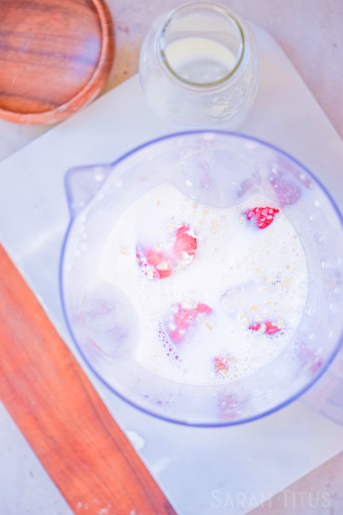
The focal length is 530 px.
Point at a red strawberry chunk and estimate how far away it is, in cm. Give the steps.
Pixel: (170, 259)
Opposite edges: (142, 270), (196, 240)
Apparent size = √((196 − 142)² + (270 − 240)²) = 62 px
Real size ≈ 3.3 cm
Depth = focal length × real size / apparent size = 530 × 3.3 / 62 = 28.2 cm
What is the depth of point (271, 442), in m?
0.291
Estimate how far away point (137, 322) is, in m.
0.284
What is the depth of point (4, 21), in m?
0.293
